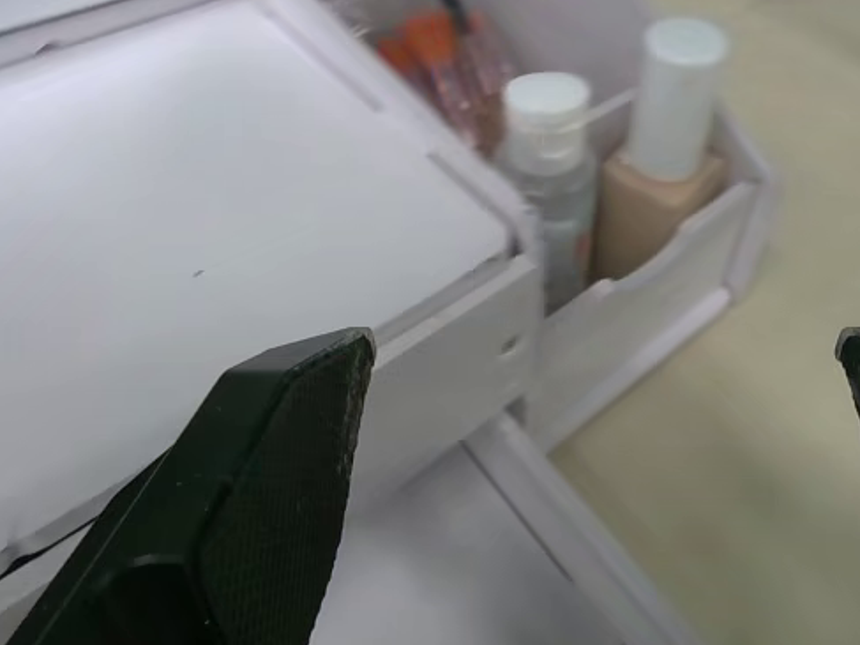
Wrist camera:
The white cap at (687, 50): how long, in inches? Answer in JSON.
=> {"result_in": 2.0}
